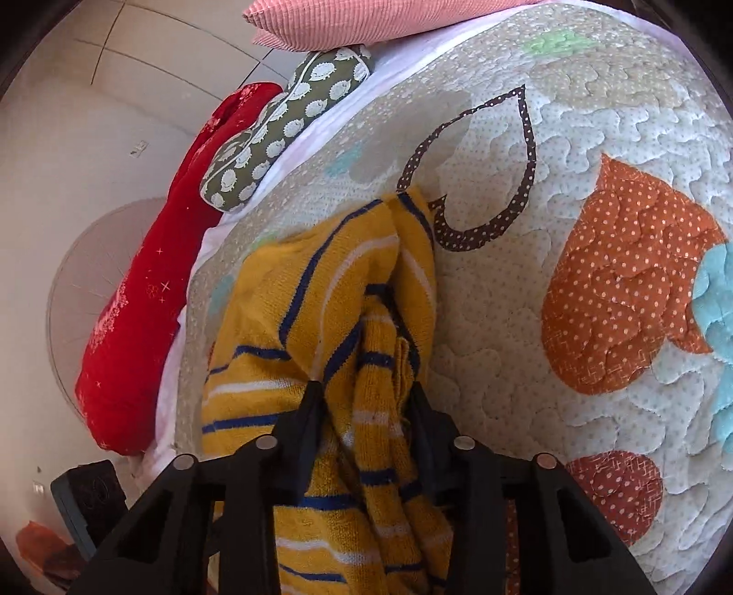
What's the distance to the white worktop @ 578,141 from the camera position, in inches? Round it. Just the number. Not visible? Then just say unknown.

unknown

